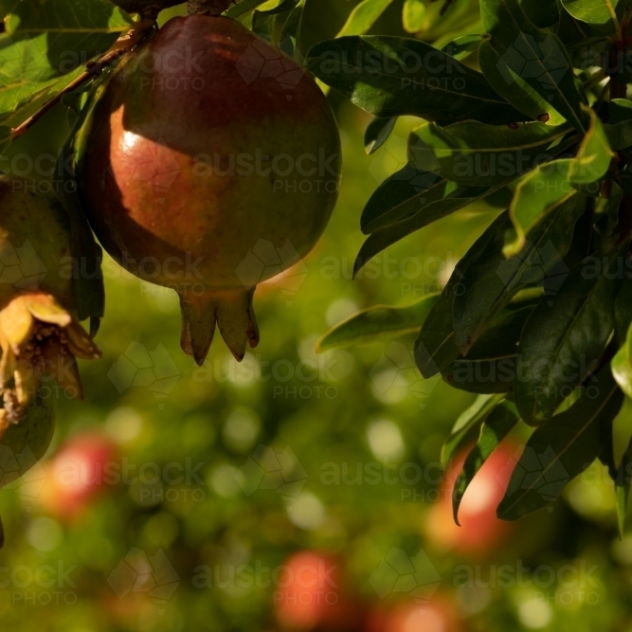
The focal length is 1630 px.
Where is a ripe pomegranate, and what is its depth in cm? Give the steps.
Position in the image: (210, 171)
Opposite edges: (202, 362), (205, 15)
Span in pixels = sqrt((205 - 202)^2 + (362 - 15)^2) = 347 px
Physical span ≈ 9.9 cm
Distance = focal length * physical span / span in pixels = 1630 * 9.9 / 347 = 46.5 cm
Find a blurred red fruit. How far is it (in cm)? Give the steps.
Position in the image: (474, 507)
Opposite edges: (450, 548), (508, 445)
Span in pixels = sqrt((508 - 450)^2 + (548 - 445)^2) = 118 px
Physical span ≈ 6.8 cm
Distance = focal length * physical span / span in pixels = 1630 * 6.8 / 118 = 93.9 cm
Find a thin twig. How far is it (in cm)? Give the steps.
Position in the image: (92, 71)
Opposite edges: (12, 134), (153, 22)
Span in pixels = sqrt((153 - 12)^2 + (134 - 22)^2) = 180 px
Physical span ≈ 5.5 cm
Distance = focal length * physical span / span in pixels = 1630 * 5.5 / 180 = 49.8 cm
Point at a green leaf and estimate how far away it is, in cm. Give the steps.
Position in the image: (406, 81)
Opposite edges: (310, 54), (520, 117)
Span in pixels = sqrt((520 - 310)^2 + (117 - 54)^2) = 219 px
Physical span ≈ 7.0 cm
Distance = focal length * physical span / span in pixels = 1630 * 7.0 / 219 = 52.1 cm
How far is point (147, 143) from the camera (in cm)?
45.6
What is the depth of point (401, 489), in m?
0.95
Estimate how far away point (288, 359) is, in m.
1.00
